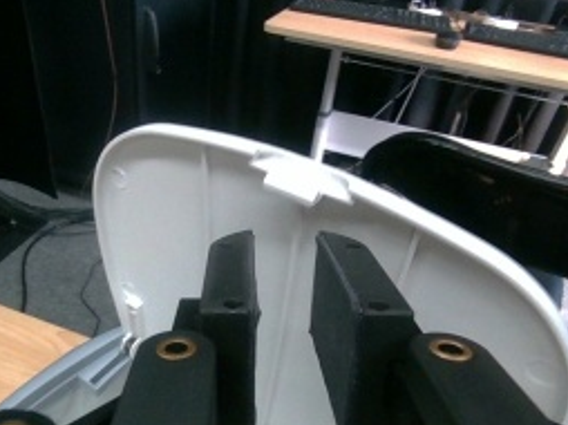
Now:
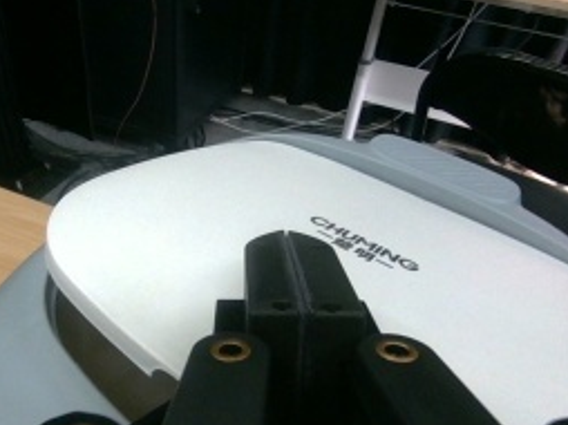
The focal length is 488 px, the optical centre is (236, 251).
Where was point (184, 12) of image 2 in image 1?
[145, 73]
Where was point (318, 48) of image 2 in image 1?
[280, 97]
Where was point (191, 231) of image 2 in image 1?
out of view
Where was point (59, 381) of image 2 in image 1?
out of view
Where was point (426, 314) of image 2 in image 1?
out of view
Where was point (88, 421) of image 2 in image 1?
on the gripper
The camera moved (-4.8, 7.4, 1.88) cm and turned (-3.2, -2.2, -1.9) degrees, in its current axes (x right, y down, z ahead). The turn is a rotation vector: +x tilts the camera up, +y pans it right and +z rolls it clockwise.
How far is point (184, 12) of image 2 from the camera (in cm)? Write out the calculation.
Match in image 1: (145, 73)
Lens distortion: small
With the camera's turn undone = (145, 73) rotated by (3.2, 2.2, 1.9) degrees = (169, 40)
Shift in y = 40 − 12 = 28 px
Pixels from centre = 40 − 251 = -211 px
Depth = (focal length × move down − pixels from centre × move ahead) ÷ shift = (488 × 7.4 − (-211) × 1.88) ÷ 28 = (3611.2 − (-396.68)) ÷ 28 = 4007.88 ÷ 28 = 143.1 cm
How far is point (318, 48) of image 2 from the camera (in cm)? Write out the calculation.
Match in image 1: (280, 97)
Lens distortion: small
With the camera's turn undone = (280, 97) rotated by (3.2, 2.2, 1.9) degrees = (306, 68)
Shift in y = 68 − 48 = 20 px
Pixels from centre = 68 − 251 = -183 px
Depth = (focal length × move down − pixels from centre × move ahead) ÷ shift = (488 × 7.4 − (-183) × 1.88) ÷ 20 = (3611.2 − (-344.04)) ÷ 20 = 3955.24 ÷ 20 = 197.8 cm
